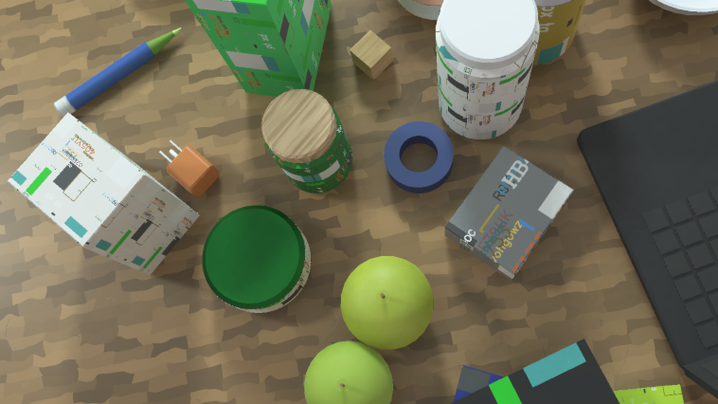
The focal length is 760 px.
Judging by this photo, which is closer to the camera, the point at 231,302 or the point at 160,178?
the point at 231,302

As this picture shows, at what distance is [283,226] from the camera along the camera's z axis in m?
0.612

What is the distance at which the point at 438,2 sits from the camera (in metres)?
0.648

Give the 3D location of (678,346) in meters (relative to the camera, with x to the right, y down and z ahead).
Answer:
(0.242, 0.109, 0.575)

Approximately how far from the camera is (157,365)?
2.070ft

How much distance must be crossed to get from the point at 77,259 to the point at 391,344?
0.292 meters

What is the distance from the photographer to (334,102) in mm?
672

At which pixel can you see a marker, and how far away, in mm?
[112, 74], 688 mm

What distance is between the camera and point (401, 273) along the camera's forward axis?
56.5cm

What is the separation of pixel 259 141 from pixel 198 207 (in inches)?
3.07

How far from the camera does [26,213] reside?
67.9 centimetres

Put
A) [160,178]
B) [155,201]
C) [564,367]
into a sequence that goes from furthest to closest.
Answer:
[160,178] > [155,201] > [564,367]

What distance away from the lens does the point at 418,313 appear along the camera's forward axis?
561mm

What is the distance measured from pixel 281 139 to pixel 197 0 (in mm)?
115

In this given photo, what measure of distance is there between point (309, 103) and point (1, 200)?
0.317 m

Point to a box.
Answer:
(262,16)

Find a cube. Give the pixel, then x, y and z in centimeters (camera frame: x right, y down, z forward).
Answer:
[371,55], at (1.1, -12.6, 65.1)

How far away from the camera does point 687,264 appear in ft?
1.932

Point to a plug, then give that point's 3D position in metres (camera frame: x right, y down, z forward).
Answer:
[191, 170], at (-0.141, -0.027, 0.642)

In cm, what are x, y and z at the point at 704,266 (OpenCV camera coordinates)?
(26.7, 5.0, 58.8)
